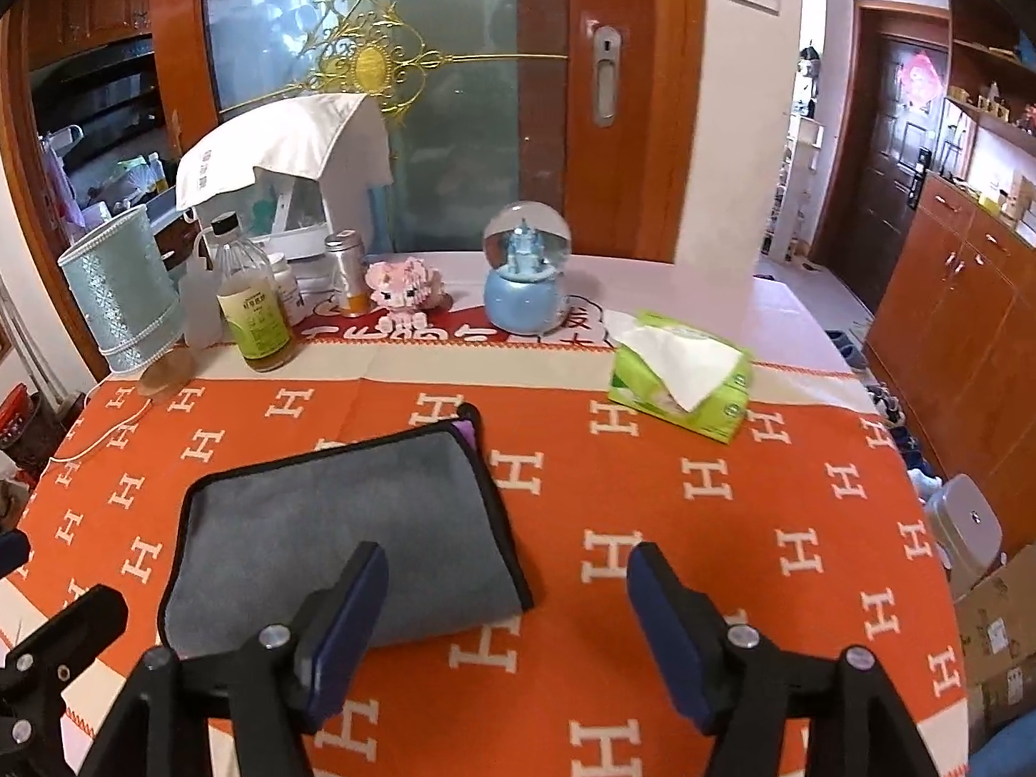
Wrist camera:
Let's figure out how wide the snow globe seen at (527, 250) is. No need to be exact. Tell me briefly.
Maybe 0.08 m.
If you stretched a string from the pink toy seen at (408, 288) straight to the bottle seen at (249, 301), how long would it be? No need to be exact. Tell me briefly.
Just about 0.19 m.
